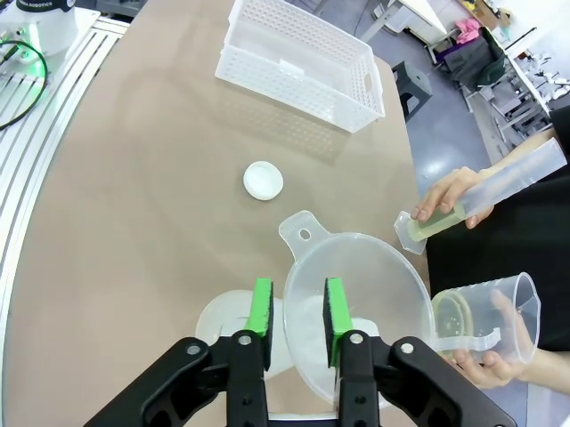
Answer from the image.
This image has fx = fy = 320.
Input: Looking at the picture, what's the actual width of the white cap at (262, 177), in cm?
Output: approx. 5.2 cm
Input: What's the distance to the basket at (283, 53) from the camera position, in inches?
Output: approx. 22.4 in
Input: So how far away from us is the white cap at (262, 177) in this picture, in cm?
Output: approx. 42.8 cm
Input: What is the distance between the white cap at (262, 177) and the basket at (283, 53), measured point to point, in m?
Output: approx. 0.297 m
